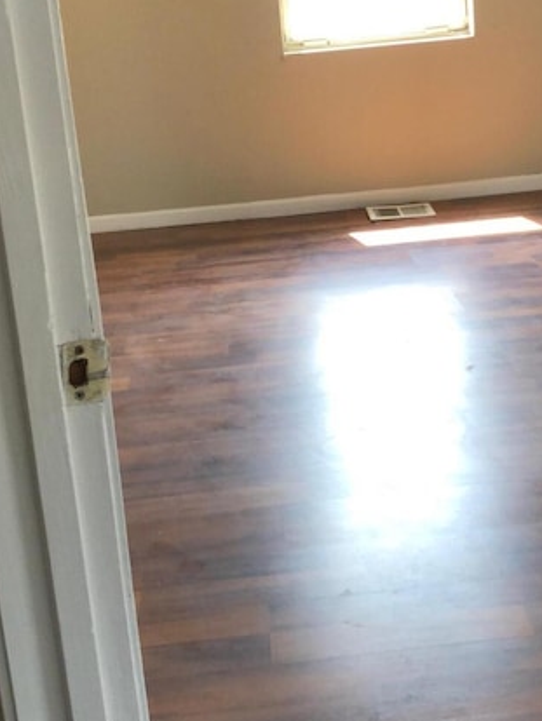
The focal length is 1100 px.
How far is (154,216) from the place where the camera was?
5.77 meters

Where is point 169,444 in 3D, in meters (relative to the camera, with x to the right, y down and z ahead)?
(-0.28, 0.23, 3.10)

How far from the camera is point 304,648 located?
214cm

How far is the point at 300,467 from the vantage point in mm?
2898

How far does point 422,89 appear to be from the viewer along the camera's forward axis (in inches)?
219

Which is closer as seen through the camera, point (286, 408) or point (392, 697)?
point (392, 697)

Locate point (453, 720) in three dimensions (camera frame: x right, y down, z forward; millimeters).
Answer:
(310, 604, 1894)

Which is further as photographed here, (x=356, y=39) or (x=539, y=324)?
(x=356, y=39)

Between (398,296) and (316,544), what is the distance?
188 cm

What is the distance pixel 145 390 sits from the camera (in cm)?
354

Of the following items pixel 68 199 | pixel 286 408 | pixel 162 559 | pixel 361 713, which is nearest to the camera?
pixel 68 199

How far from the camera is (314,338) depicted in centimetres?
387

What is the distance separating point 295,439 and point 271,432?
0.09 meters

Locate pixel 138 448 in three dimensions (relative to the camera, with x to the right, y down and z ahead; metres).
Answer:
(-0.36, 0.24, 3.10)

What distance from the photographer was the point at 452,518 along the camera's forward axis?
8.42 ft

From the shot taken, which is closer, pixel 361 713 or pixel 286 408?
pixel 361 713

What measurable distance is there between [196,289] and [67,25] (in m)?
1.71

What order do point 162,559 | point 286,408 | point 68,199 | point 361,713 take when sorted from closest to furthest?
point 68,199 → point 361,713 → point 162,559 → point 286,408

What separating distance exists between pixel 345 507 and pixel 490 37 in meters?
3.60

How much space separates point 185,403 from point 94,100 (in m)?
2.69

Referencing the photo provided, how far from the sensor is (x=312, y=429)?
3131 mm

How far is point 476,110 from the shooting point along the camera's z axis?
5.61m

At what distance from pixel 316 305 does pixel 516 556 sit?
2.00m
